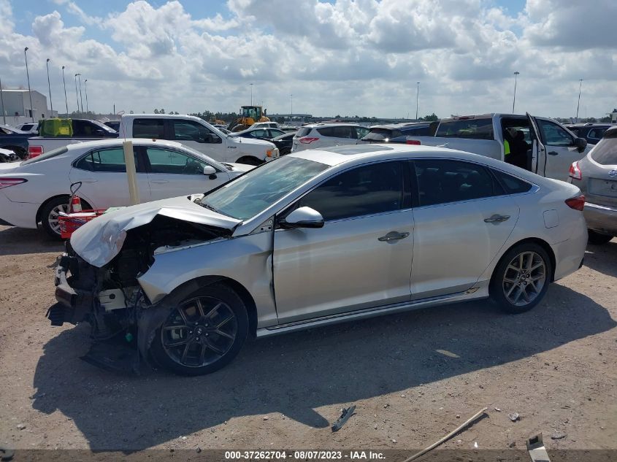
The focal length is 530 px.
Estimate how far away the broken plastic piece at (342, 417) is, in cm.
354.7
